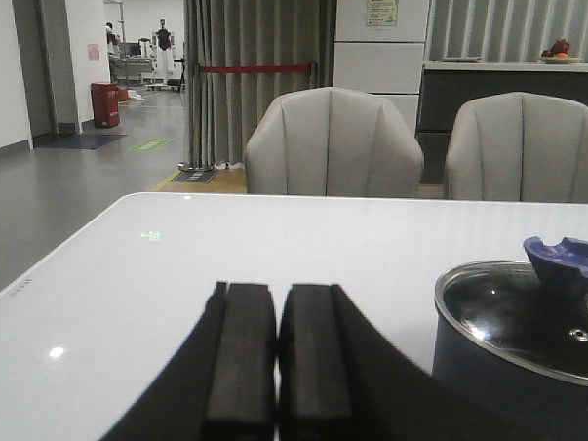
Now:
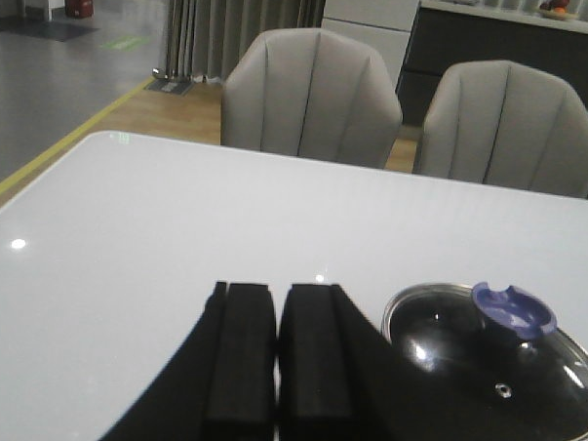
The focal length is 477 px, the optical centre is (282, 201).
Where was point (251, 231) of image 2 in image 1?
[286, 257]
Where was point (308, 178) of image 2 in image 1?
[337, 210]
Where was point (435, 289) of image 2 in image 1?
[485, 266]
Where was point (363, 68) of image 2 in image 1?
[377, 117]
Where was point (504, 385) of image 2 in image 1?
[579, 330]
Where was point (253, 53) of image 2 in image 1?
[270, 116]
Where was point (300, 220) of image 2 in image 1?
[335, 244]
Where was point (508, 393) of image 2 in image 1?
[585, 337]
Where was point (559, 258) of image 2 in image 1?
out of view
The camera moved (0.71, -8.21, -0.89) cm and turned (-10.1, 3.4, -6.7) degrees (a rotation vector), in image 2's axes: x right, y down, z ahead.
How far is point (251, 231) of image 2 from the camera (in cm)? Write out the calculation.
Same point in image 1: (286, 257)
Lens distortion: small
Corrected for the turn = (286, 257) rotated by (10.1, -3.4, 6.7) degrees = (256, 171)
Parallax in y = 171 - 231 = -60 px
Pixels from centre = 171 - 201 = -30 px
Depth = (focal length · move down - pixels from centre · move ahead) / parallax = (477 · (-8.21) - (-30) · (-0.89)) / (-60) = (-3916.17 - 26.7) / (-60) = -3942.87 / (-60) = 65.7 cm
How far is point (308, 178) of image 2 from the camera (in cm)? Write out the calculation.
Same point in image 1: (337, 210)
Lens distortion: small
Corrected for the turn = (337, 210) rotated by (10.1, -3.4, 6.7) degrees = (312, 130)
Parallax in y = 130 - 178 = -48 px
Pixels from centre = 130 - 201 = -71 px
Depth = (focal length · move down - pixels from centre · move ahead) / parallax = (477 · (-8.21) - (-71) · (-0.89)) / (-48) = (-3916.17 - 63.19) / (-48) = -3979.36 / (-48) = 82.9 cm
